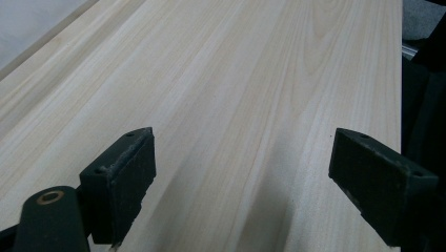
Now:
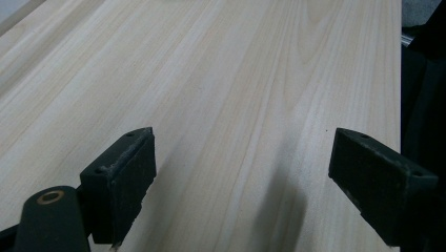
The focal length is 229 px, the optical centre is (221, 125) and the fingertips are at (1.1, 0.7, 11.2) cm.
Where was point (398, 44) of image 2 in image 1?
[398, 57]
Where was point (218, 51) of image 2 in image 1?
[231, 63]
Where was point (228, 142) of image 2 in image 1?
[240, 144]
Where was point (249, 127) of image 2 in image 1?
[259, 131]
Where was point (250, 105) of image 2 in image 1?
[260, 112]
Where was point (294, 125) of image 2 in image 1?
[300, 130]
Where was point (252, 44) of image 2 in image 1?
[262, 57]
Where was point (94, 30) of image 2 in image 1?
[120, 43]
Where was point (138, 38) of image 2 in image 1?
[159, 50]
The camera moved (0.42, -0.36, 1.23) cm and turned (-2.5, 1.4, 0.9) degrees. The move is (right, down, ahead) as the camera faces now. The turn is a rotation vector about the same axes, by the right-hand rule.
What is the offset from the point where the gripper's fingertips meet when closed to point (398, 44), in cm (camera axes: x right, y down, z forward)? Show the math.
Same point in image 1: (398, 57)
Lens distortion: small
With the camera's turn undone = (398, 57) rotated by (2.5, -1.4, -0.9) degrees = (390, 45)
Disparity in x = 390 - 398 = -8 px, too small to triangulate
Depth by eye ≈ 17.6 cm
Right of the camera = (x - centre x) × depth / focal length = (398 - 221) × 17.6 / 229 = 13.6 cm
Down from the camera = (y - centre y) × depth / focal length = (44 - 125) × 17.6 / 229 = -6.2 cm
From the fingertips = (right, down, depth) - fingertips = (13.6, -6.2, 17.6) - (1.1, 0.7, 11.2) = (12.5, -6.9, 6.4) cm
Between the fingers? no
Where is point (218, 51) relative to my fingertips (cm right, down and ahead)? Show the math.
Same point in image 1: (231, 63)
Lens distortion: small
With the camera's turn undone = (231, 63) rotated by (2.5, -1.4, -0.9) degrees = (224, 52)
Disparity in x = 224 - 218 = 6 px, too small to triangulate
Depth by eye ≈ 14.9 cm
Right of the camera = (x - centre x) × depth / focal length = (218 - 221) × 14.9 / 229 = -0.2 cm
Down from the camera = (y - centre y) × depth / focal length = (51 - 125) × 14.9 / 229 = -4.8 cm
From the fingertips = (right, down, depth) - fingertips = (-0.2, -4.8, 14.9) - (1.1, 0.7, 11.2) = (-1.3, -5.5, 3.7) cm
Between the fingers? no
